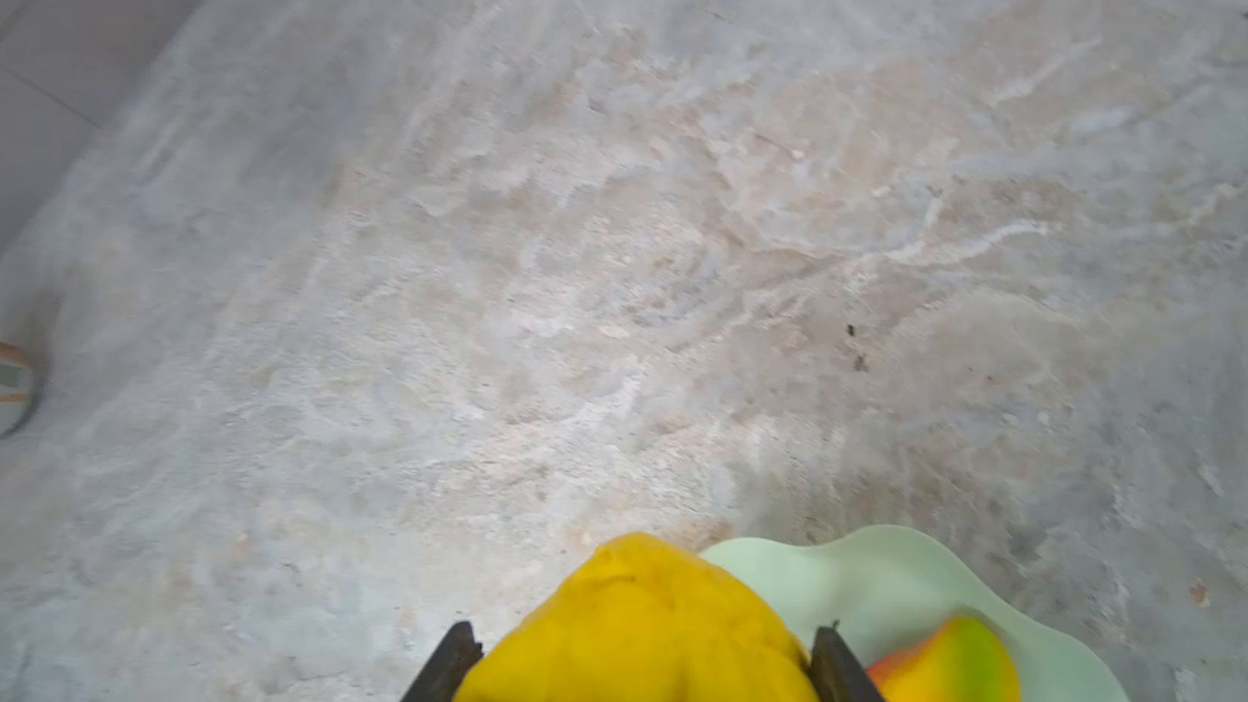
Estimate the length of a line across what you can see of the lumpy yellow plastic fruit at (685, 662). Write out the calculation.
Physical size ≈ 5.1 cm
Opposite edges: (479, 662), (804, 662)
Size in the image = 804 − 479 = 325 px
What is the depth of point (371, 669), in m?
0.280
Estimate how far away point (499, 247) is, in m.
0.337
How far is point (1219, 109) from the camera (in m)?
0.292
